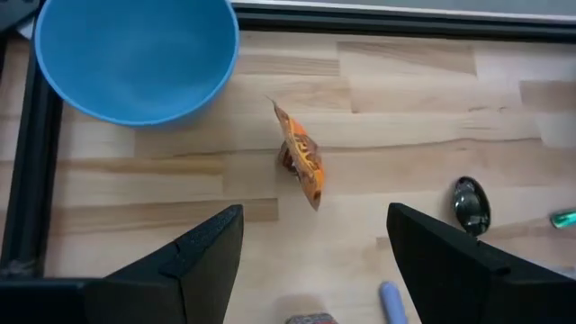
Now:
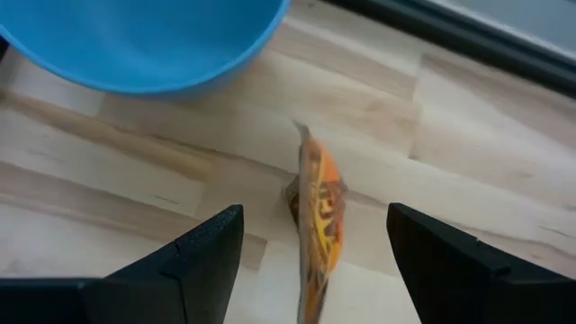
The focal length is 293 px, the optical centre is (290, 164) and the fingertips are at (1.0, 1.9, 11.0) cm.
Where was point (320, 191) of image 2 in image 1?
[295, 138]
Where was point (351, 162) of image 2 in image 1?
[316, 129]
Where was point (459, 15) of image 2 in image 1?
[354, 10]
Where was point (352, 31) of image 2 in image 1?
[282, 44]
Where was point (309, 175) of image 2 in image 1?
[285, 127]
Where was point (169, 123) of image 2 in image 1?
[185, 143]
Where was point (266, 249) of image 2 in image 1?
[279, 204]
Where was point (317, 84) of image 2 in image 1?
[272, 85]
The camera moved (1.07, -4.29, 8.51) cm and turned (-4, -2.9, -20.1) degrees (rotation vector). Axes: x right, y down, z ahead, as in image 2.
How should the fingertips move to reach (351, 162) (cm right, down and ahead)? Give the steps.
In image 1: (316, 129)
Lens distortion: small
Without the rotation = (316, 129) rotated by (4, 2.9, 20.1) degrees = (345, 122)
Disparity in y = 122 - 162 = -40 px
Pixels from centre = 122 - 164 = -42 px
Depth = (focal length · move down - pixels from centre · move ahead) / disparity = (293 · (-4.29) - (-42) · 8.51) / (-40) = (-1256.97 - (-357.42)) / (-40) = -899.55 / (-40) = 22.5 cm
Right of the camera = (x - centre x) · depth / focal length = (351 - 290) · 22.5 / 293 = 4.7 cm
Down from the camera = (y - centre y) · depth / focal length = (162 - 164) · 22.5 / 293 = -0.2 cm
From the fingertips = (right, down, depth) - fingertips = (4.7, -0.2, 22.5) - (1.0, 1.9, 11.0) = (3.7, -2.1, 11.5) cm
Between the fingers? no
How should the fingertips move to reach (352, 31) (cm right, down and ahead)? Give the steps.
In image 1: (282, 44)
Lens distortion: small
Without the rotation = (282, 44) rotated by (4, 2.9, 20.1) degrees = (343, 27)
Disparity in x = 343 - 352 = -9 px, too small to triangulate
Depth ≈ 22.6 cm
Right of the camera = (x - centre x) · depth / focal length = (352 - 290) · 22.6 / 293 = 4.8 cm
Down from the camera = (y - centre y) · depth / focal length = (31 - 164) · 22.6 / 293 = -10.3 cm
From the fingertips = (right, down, depth) - fingertips = (4.8, -10.3, 22.6) - (1.0, 1.9, 11.0) = (3.8, -12.2, 11.6) cm
Between the fingers? no
